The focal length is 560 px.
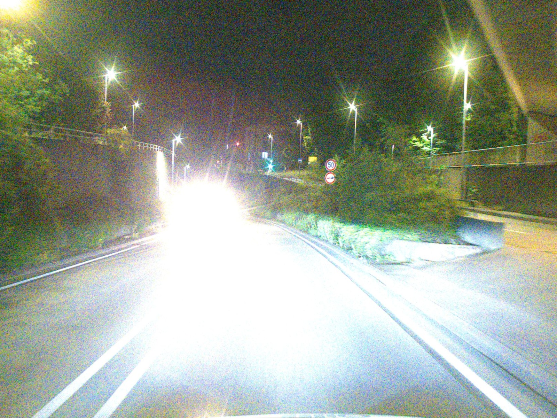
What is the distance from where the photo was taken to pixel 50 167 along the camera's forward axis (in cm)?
1645

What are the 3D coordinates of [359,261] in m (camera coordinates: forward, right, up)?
(14.54, 2.12, -1.29)

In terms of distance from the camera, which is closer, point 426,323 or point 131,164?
point 426,323

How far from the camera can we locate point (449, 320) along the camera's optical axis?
7217 millimetres

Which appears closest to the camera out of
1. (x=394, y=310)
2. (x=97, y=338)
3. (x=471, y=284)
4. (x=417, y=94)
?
(x=97, y=338)

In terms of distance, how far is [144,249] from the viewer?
1936 cm

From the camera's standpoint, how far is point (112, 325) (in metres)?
7.31

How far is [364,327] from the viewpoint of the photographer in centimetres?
710

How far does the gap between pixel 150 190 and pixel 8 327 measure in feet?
101

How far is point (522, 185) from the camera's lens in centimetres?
2698

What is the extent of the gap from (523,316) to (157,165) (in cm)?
3613

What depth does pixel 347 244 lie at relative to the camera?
19.3 meters

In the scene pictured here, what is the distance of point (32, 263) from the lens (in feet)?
42.7

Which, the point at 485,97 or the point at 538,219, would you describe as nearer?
the point at 538,219

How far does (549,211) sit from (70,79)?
37502mm

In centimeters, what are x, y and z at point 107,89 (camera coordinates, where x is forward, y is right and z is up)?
(5557, -1677, 1115)

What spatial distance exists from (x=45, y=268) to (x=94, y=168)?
435 inches

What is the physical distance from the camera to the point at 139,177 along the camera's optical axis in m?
33.0

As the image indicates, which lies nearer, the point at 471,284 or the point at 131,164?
the point at 471,284

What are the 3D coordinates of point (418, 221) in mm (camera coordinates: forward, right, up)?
(14821, 3738, -323)

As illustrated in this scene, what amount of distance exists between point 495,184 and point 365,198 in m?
15.0

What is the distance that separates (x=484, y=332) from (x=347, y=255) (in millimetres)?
10409

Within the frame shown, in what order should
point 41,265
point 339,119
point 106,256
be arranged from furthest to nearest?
point 339,119, point 106,256, point 41,265
